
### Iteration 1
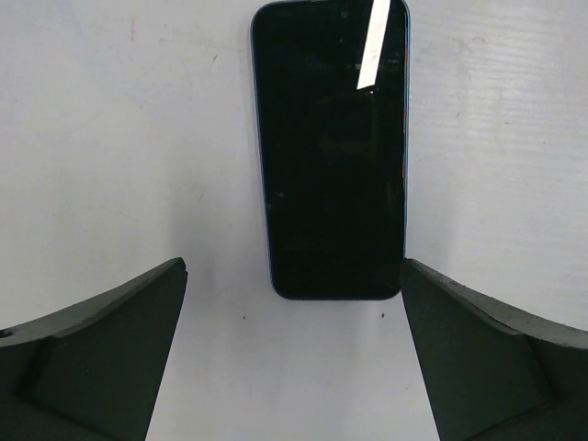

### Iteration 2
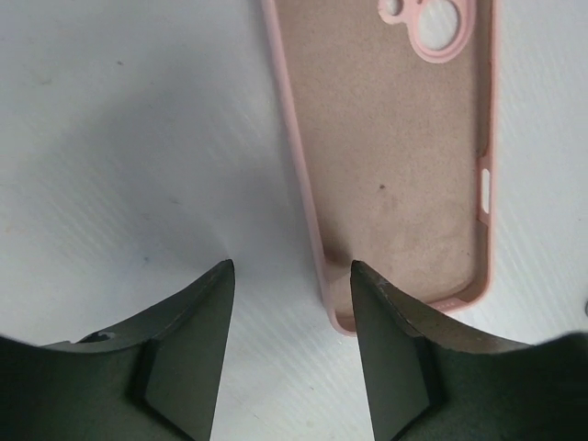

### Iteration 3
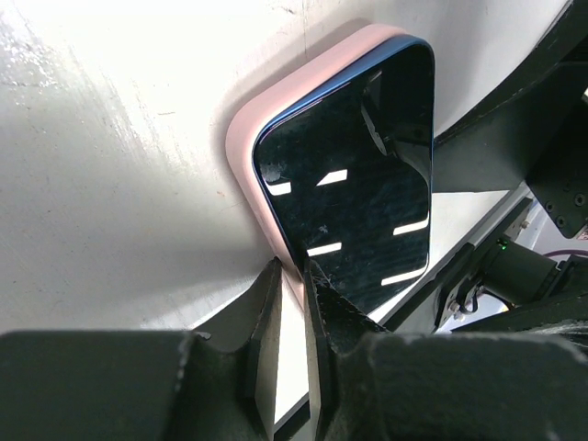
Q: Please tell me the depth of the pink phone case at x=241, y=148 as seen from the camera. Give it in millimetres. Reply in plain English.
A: Somewhere near 99mm.
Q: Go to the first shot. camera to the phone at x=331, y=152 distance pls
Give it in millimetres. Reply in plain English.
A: That's 172mm.
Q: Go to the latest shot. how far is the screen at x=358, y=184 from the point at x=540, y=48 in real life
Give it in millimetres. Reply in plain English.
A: Looks like 96mm.
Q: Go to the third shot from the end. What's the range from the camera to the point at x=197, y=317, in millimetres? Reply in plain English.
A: The camera is 212mm from the point at x=197, y=317.
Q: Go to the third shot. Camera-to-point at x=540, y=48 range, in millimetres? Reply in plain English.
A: Approximately 144mm.
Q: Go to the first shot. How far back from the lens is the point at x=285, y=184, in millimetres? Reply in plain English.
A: It's 178mm away.
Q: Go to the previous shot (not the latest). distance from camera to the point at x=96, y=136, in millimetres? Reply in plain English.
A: The camera is 123mm from the point at x=96, y=136.
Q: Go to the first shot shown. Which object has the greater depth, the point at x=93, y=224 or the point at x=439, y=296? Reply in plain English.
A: The point at x=93, y=224 is the farther one.
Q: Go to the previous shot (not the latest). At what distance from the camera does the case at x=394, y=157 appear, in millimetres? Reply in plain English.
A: I'd say 141mm.
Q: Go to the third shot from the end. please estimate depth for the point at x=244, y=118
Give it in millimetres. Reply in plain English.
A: Estimated at 180mm.
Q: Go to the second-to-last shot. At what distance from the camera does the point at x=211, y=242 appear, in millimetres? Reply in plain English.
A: It's roughly 145mm from the lens.
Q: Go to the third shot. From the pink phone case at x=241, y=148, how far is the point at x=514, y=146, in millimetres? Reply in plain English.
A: Looks like 131mm.
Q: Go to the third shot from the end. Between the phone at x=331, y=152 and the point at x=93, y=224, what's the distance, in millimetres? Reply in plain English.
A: It comes to 141mm.
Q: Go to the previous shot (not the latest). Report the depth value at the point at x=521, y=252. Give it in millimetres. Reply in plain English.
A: The depth is 171mm.
